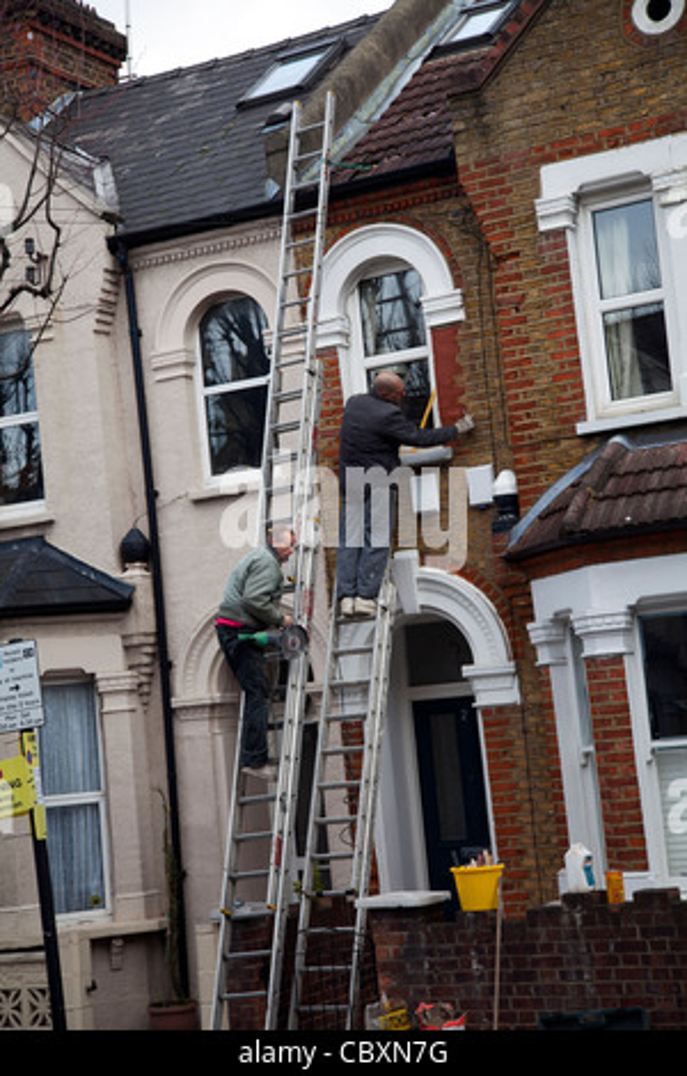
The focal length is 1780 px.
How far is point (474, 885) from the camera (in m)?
10.938
